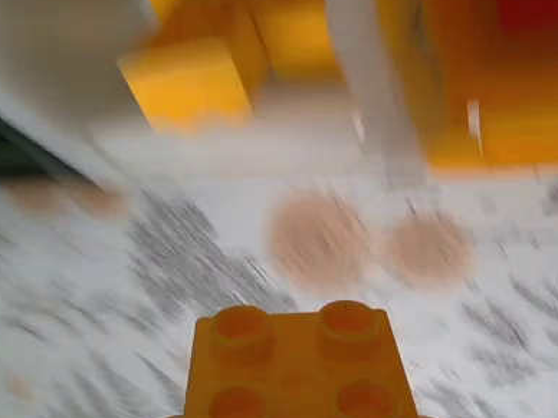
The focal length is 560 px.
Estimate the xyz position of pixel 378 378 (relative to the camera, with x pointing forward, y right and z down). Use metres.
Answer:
(0.075, 0.014, 0.023)

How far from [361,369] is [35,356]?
0.902 feet

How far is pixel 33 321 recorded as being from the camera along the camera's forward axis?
29.8 centimetres

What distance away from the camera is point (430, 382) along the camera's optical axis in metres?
0.211

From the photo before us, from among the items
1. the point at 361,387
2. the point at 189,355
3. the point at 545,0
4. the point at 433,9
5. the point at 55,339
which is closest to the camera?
the point at 361,387

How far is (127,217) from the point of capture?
0.827ft

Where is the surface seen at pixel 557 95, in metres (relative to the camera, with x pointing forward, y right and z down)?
(0.128, 0.064, -0.026)

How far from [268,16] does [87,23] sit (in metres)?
0.067

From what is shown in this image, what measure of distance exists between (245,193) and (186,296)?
5.9 cm

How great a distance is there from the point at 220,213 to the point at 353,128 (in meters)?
0.093

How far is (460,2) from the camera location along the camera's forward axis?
0.135 metres

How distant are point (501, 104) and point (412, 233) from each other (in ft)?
0.249

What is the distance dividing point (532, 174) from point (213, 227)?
12.4cm

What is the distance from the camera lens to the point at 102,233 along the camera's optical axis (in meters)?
0.260

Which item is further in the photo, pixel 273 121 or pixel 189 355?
pixel 189 355

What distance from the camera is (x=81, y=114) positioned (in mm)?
183

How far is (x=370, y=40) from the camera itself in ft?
0.368

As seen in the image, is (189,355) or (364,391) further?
(189,355)

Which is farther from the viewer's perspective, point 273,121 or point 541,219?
point 541,219

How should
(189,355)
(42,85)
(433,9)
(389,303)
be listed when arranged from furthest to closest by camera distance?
(189,355), (389,303), (42,85), (433,9)

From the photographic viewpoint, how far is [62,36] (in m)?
0.180

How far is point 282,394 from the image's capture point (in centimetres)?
7.5

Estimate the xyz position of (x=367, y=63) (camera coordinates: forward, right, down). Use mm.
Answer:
(118, 19, -30)
